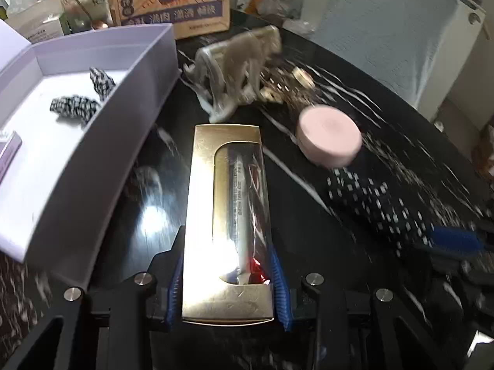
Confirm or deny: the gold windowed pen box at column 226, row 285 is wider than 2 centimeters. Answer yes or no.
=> yes
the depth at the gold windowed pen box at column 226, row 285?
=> About 78 millimeters.
